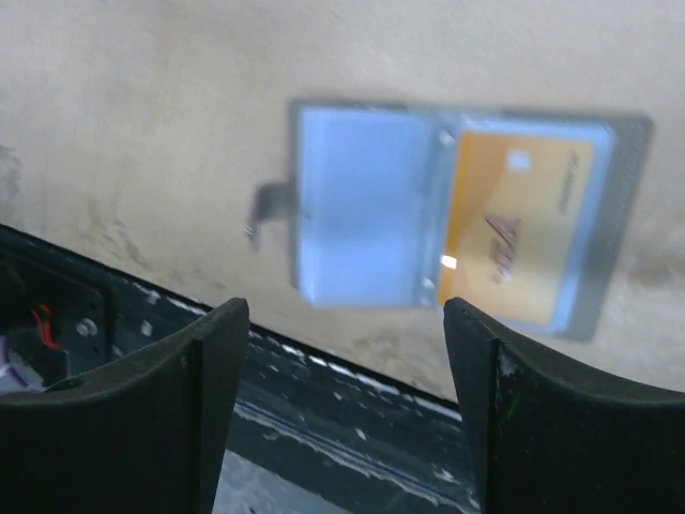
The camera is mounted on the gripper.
The distance from the camera to the spot at pixel [469, 363] comes out to 12.5 centimetres.
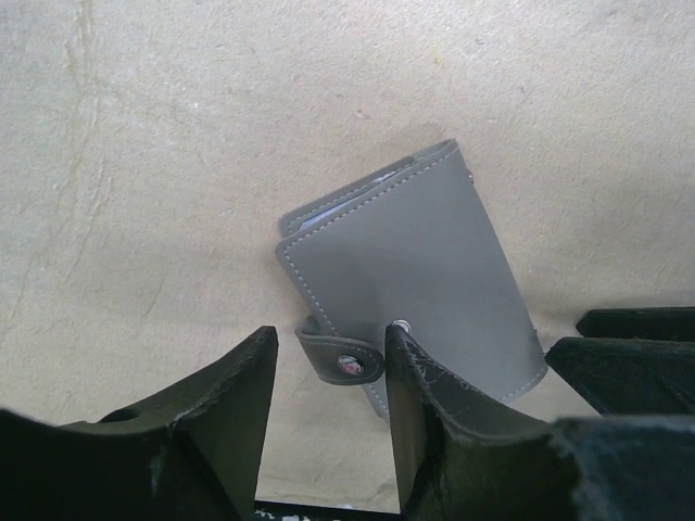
The distance from the camera to the spot at pixel [76, 62] comes out to 14.5 centimetres.
